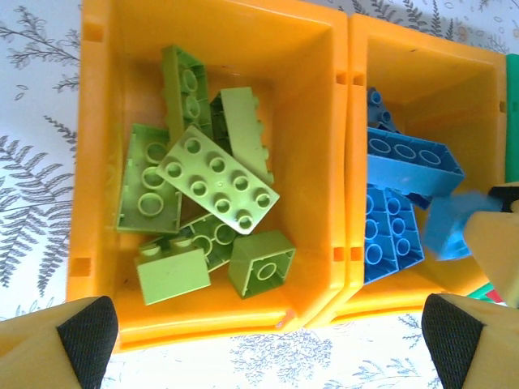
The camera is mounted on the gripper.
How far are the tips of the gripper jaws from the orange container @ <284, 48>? Distance from the claw tips to the orange container @ <284, 48> is estimated at 144 mm.
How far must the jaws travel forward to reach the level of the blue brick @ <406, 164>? The gripper's remaining advance to be level with the blue brick @ <406, 164> is 96 mm.
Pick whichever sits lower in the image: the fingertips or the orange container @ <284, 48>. The fingertips are lower in the image.
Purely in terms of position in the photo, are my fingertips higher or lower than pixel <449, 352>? The fingertips are higher in the photo.
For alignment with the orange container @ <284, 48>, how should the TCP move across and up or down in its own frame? To line the gripper up with the orange container @ <284, 48> in its own frame, it should move 10 mm to the right and 69 mm up.
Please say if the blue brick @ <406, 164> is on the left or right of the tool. Compared with the jaws, the blue brick @ <406, 164> is off to the right.
